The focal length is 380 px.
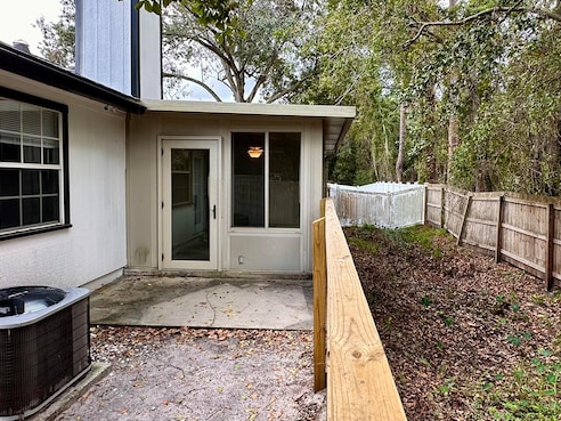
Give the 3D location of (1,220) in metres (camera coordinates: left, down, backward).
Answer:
(2.67, 0.09, -3.54)

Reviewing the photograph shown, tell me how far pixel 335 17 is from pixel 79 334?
6.83 metres

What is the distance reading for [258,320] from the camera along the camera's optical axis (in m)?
4.19

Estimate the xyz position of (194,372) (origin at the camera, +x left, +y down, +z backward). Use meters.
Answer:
(0.70, 1.30, -3.12)

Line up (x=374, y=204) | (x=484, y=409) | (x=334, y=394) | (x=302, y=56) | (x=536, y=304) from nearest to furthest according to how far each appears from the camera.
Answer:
(x=334, y=394)
(x=484, y=409)
(x=536, y=304)
(x=302, y=56)
(x=374, y=204)

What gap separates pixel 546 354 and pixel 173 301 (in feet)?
13.6

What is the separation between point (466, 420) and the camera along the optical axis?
3.12 m

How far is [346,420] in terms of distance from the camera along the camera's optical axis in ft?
2.28

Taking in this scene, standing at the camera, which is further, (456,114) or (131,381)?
(456,114)

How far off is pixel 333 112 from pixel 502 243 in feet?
15.7

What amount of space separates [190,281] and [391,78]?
813 cm

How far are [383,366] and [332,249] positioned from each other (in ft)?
4.10

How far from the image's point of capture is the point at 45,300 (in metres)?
2.65

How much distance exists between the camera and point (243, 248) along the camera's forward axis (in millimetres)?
5881

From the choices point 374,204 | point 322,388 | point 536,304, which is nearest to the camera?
point 322,388

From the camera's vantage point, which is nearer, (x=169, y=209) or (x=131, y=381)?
(x=131, y=381)

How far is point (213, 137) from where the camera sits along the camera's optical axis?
573 centimetres

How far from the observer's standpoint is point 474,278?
22.7ft

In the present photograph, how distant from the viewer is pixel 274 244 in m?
5.86

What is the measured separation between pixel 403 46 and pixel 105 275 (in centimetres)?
624

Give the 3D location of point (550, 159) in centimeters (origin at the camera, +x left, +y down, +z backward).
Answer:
(-482, -93, -691)

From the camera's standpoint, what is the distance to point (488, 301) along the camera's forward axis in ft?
18.9

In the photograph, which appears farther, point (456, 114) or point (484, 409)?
point (456, 114)
